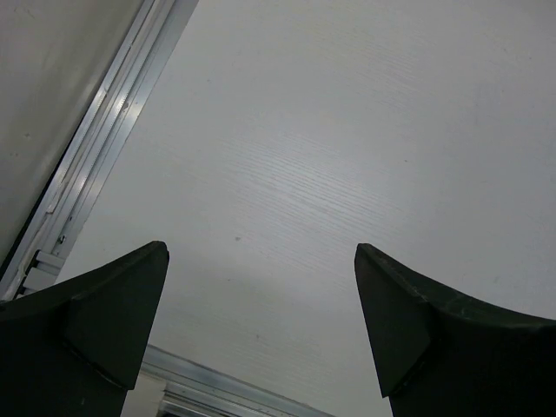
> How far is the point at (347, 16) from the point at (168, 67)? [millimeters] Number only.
228
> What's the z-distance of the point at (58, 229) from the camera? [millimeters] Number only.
357
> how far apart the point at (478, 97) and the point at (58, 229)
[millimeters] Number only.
516
